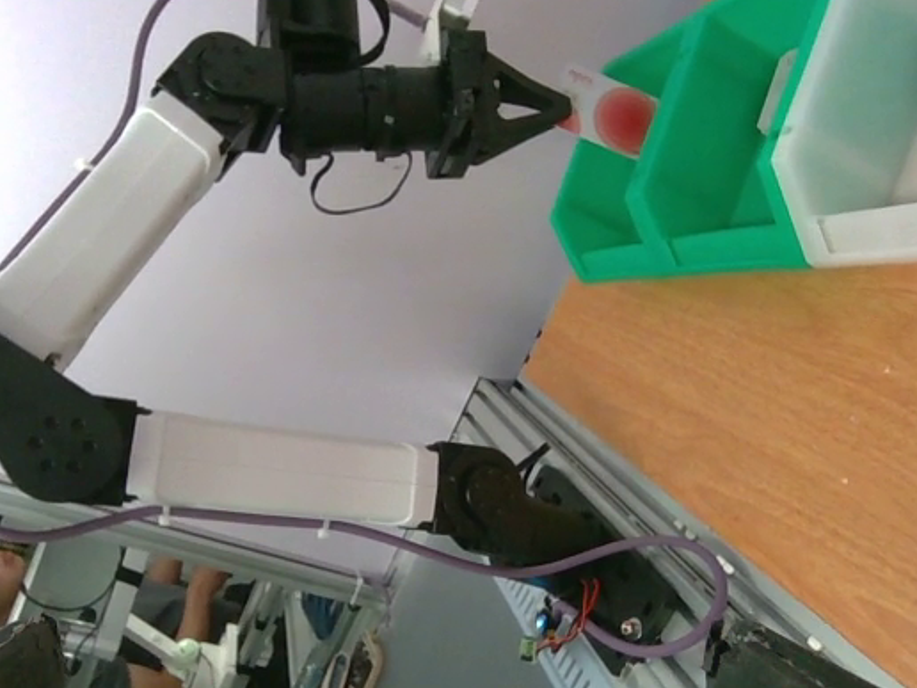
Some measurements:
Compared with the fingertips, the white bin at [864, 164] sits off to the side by 25.9cm to the right.
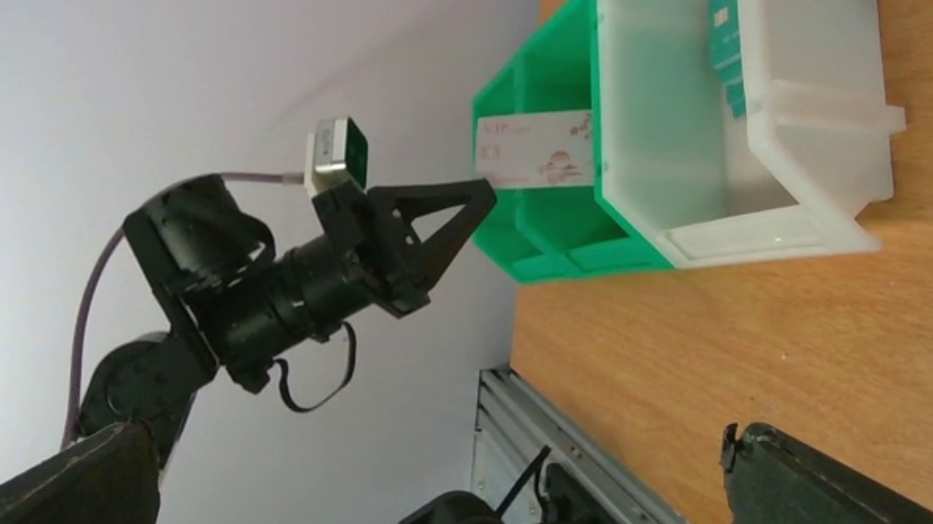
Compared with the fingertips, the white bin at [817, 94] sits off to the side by 15.0cm to the right.
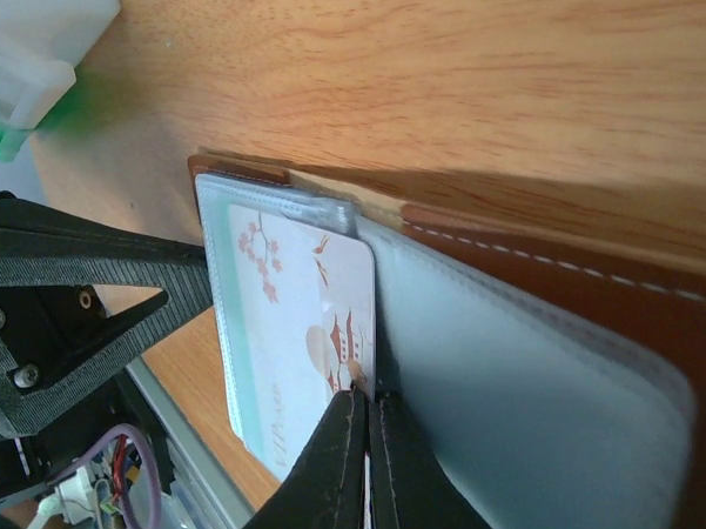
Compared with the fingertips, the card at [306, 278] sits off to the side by 1.4cm to the left.
